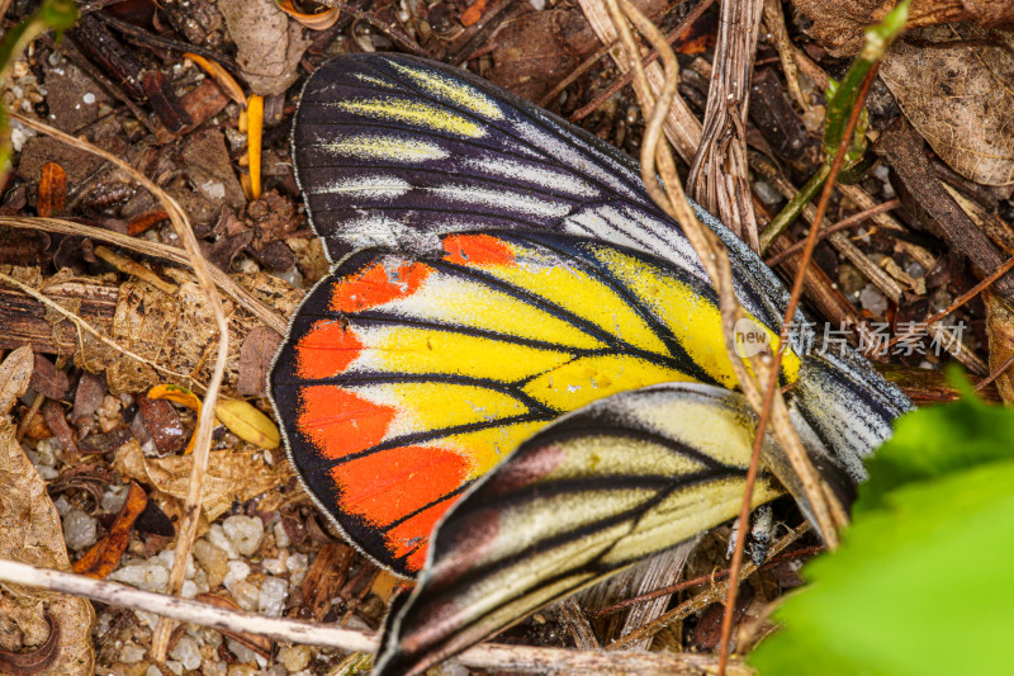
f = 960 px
[request] Could you tell me how long the butterfly wing at pixel [526, 180] is in the real world (cm)?
[reply] 4.0
